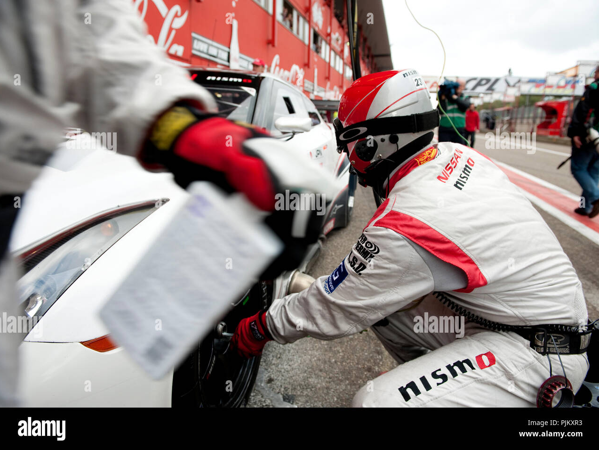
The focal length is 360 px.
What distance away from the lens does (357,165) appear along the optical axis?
169 cm

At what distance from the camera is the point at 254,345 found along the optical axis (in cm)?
150

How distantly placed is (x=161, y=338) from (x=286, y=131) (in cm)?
203

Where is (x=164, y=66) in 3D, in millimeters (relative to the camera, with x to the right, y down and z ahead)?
(-263, -310, 701)

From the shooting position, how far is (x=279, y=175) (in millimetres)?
543

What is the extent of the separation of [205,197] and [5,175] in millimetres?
295

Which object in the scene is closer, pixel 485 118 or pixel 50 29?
pixel 50 29

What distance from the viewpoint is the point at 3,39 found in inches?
21.2

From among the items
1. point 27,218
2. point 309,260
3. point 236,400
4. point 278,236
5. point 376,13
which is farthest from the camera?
point 376,13

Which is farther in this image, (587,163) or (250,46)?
(250,46)

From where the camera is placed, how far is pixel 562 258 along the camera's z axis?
4.53ft

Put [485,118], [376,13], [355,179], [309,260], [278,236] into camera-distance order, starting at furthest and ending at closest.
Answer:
[485,118] → [376,13] → [355,179] → [309,260] → [278,236]

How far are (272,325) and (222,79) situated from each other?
2.01 meters

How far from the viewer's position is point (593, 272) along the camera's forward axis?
337cm

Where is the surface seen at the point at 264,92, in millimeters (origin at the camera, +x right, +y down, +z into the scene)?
(-261, -979, 2647)

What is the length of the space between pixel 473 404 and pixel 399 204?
0.73 metres

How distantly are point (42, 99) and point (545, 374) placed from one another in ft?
5.38

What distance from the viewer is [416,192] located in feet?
4.34

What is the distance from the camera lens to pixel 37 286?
1.00 m

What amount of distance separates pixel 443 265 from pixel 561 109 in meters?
27.8

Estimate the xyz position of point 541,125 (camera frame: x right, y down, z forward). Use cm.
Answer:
(1619, -666, 2394)

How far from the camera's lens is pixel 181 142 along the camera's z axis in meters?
0.63
